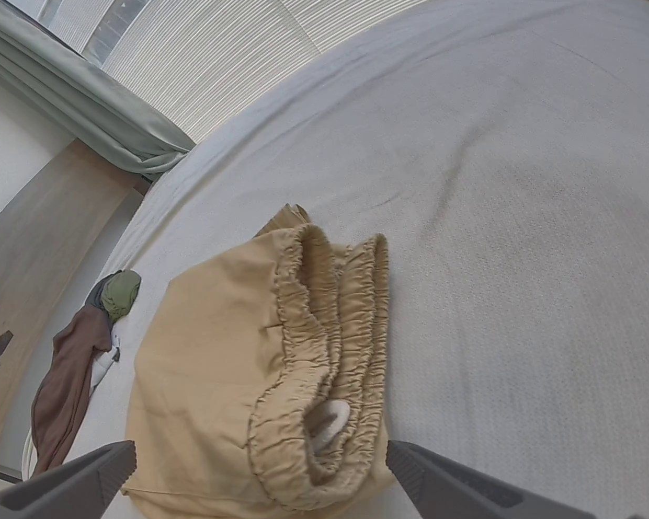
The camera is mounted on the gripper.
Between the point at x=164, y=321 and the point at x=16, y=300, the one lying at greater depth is the point at x=16, y=300.
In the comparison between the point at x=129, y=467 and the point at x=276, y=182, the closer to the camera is the point at x=129, y=467.
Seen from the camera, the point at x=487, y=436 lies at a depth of 0.099m.
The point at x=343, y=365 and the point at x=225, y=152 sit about 0.665m from each other.
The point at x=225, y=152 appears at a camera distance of 0.655m.
